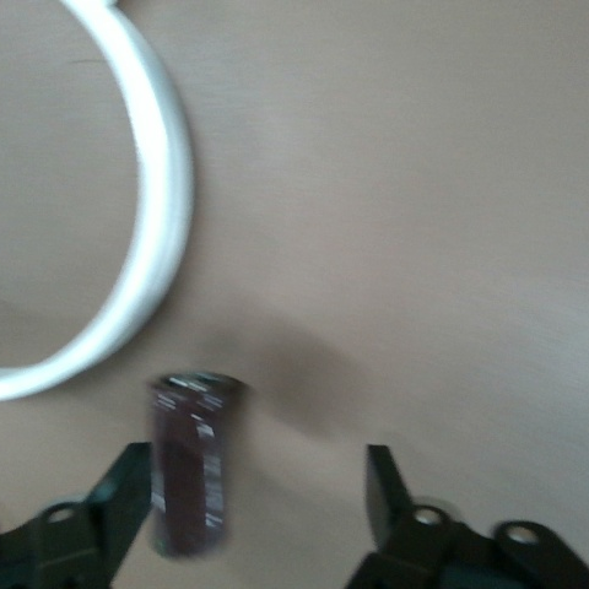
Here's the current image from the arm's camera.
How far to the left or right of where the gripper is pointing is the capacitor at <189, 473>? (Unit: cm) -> left: 2.4 cm
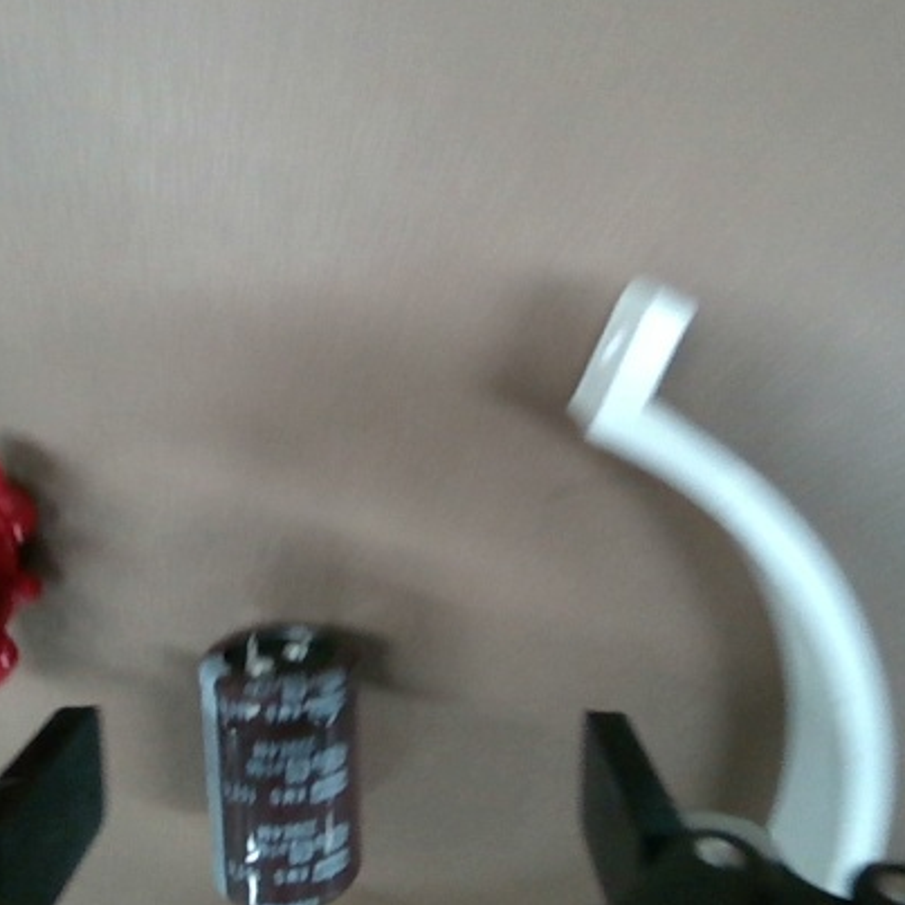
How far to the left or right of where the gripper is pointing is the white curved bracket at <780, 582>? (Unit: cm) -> right: 8.0 cm
